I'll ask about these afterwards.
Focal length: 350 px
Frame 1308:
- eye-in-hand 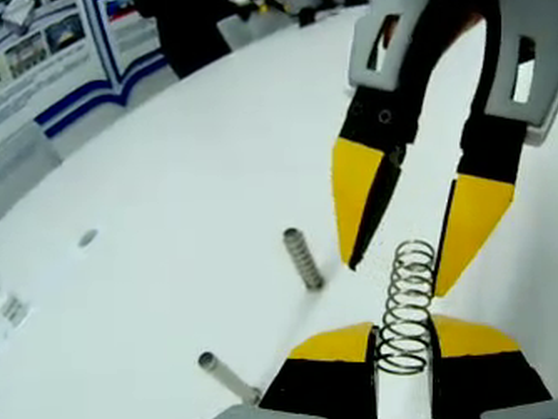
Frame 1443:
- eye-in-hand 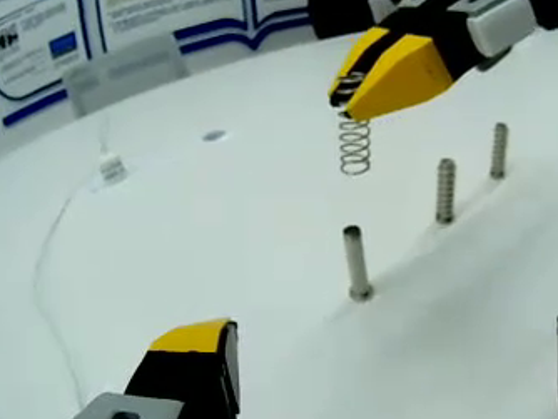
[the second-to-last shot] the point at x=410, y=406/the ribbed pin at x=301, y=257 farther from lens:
The ribbed pin at x=301, y=257.
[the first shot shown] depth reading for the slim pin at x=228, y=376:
0.194 m.
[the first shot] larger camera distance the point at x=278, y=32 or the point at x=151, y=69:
The point at x=151, y=69.
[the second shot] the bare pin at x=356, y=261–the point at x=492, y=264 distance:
0.106 m.
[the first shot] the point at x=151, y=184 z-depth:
0.547 m.
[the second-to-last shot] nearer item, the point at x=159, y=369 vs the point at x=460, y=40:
The point at x=159, y=369.
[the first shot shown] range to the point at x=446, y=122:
0.395 m.
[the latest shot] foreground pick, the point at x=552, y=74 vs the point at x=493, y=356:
The point at x=493, y=356.
